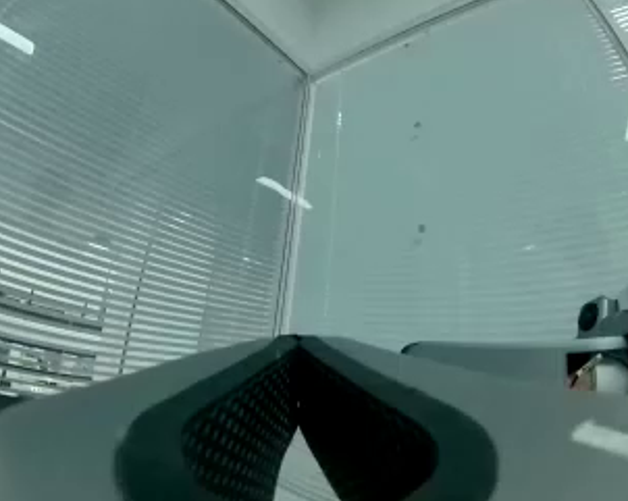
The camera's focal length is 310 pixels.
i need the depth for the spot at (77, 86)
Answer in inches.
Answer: ~22.5 in.
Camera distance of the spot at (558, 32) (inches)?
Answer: ~27.0 in.
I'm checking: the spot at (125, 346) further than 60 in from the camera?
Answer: No.
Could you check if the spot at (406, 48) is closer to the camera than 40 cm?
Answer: No.
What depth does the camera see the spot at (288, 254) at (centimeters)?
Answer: ~111.4 cm.
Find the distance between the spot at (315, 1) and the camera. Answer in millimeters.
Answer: ~1383 mm.
